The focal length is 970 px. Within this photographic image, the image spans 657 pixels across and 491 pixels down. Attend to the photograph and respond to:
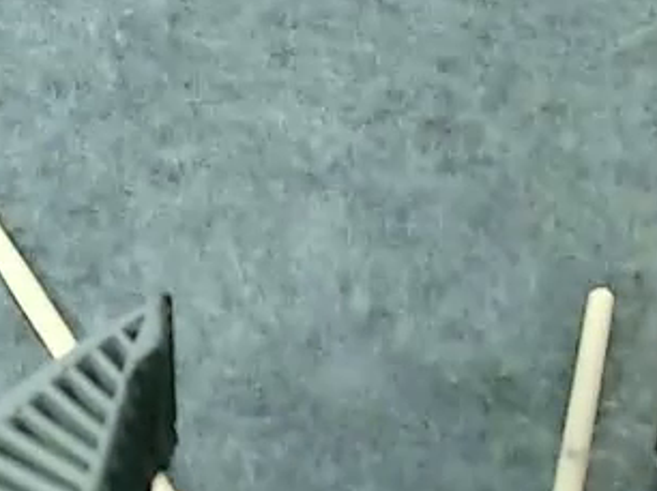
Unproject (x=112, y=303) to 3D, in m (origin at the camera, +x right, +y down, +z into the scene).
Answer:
(-0.046, 0.012, 0.205)

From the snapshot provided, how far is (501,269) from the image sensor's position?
226 millimetres

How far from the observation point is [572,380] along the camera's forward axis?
21.9cm

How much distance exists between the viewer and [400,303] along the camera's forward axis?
8.57 inches

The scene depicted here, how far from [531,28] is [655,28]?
0.115ft

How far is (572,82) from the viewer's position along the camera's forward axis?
249 mm

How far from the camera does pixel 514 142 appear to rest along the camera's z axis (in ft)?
0.785

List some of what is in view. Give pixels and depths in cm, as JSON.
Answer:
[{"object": "chopstick", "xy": [570, 468], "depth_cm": 20.9}]

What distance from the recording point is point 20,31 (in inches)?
8.88

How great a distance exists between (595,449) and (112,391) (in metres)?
0.138

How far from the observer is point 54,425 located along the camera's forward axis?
0.324 ft

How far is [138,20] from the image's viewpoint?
0.233 meters

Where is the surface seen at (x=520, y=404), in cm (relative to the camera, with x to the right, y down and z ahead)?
(4.1, 3.4, 21.4)

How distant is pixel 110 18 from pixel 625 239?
135 mm

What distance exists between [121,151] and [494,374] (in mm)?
97
